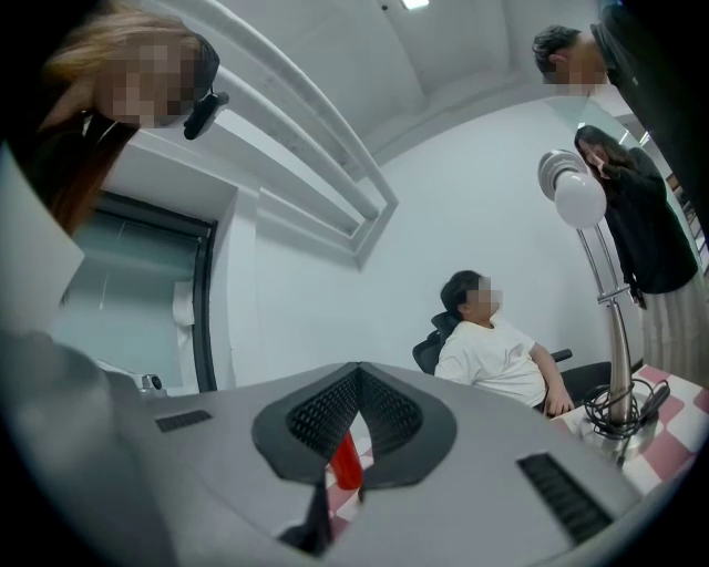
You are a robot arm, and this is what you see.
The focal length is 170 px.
**In this picture, how far from the camera is point [269, 235]? Don't use digits.**
Thirty inches

**distance from camera to point [242, 257]? Don't use digits.**
Twenty-one inches

**Tell me the distance from the camera to point [308, 266]. Don't use digits.**
Thirty-six inches

**Say which is nearer to the lens: point [483, 288] or point [411, 282].**
Point [483, 288]

**What is the direct line distance between point [242, 257] and point [483, 288]? Don't use digits.**
Forty-one inches

